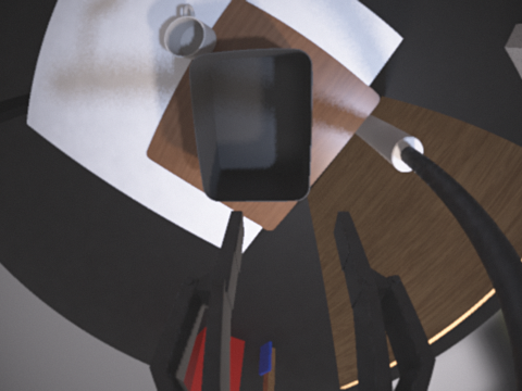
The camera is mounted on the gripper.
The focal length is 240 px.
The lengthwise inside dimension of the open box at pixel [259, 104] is 10.4 in.
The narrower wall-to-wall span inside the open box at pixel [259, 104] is 7.6 in.
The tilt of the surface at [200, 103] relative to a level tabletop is 90°.
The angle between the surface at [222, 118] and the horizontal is 0°.
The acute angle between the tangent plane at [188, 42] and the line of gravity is 90°.
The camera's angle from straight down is 28°.
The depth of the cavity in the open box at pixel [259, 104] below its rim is 5.3 in.
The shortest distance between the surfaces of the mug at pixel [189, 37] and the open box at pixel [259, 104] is 0.9 in.
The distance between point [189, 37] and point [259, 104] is 8.6 in.
